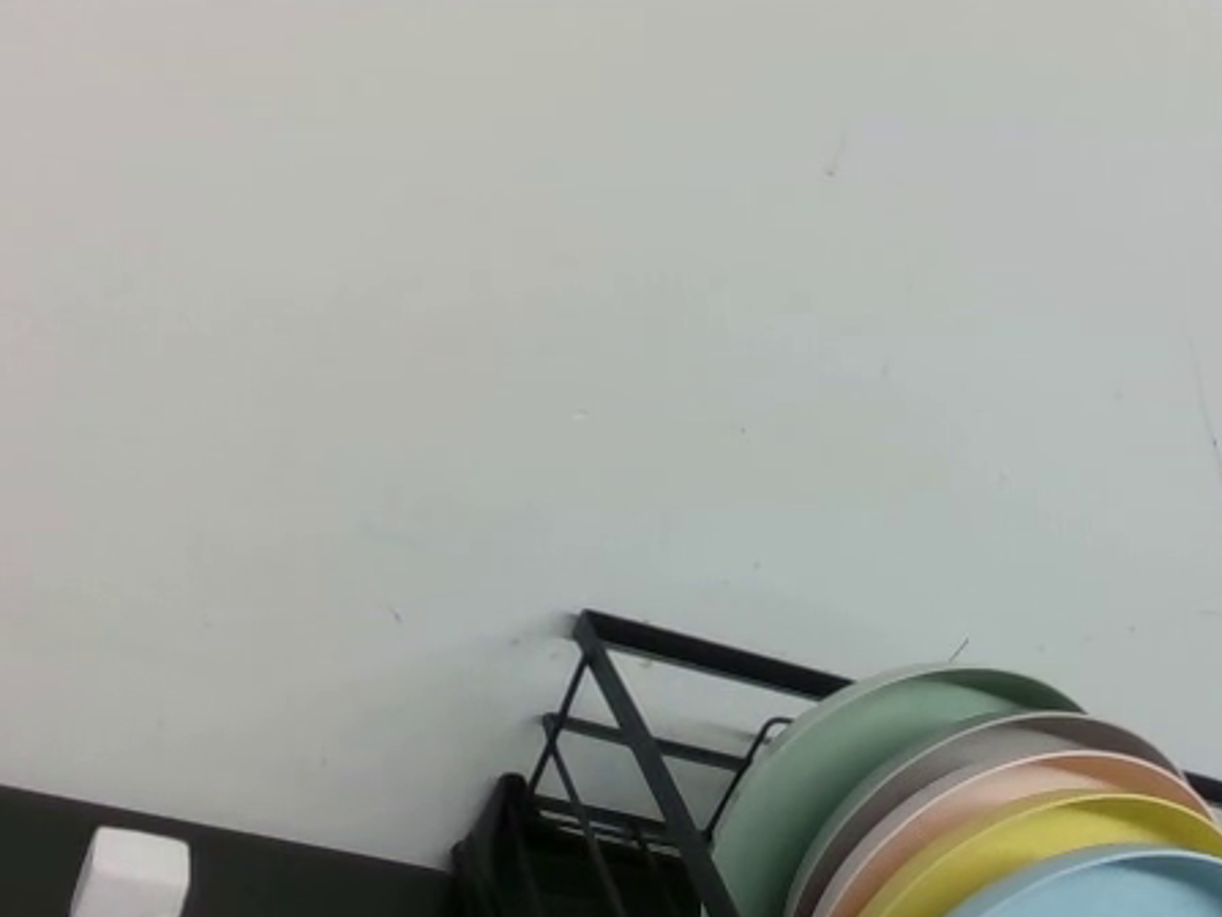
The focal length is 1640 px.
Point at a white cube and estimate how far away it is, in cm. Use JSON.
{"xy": [132, 896], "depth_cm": 59.7}
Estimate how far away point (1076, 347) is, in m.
0.758
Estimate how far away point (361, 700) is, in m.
0.727
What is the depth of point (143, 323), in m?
0.635
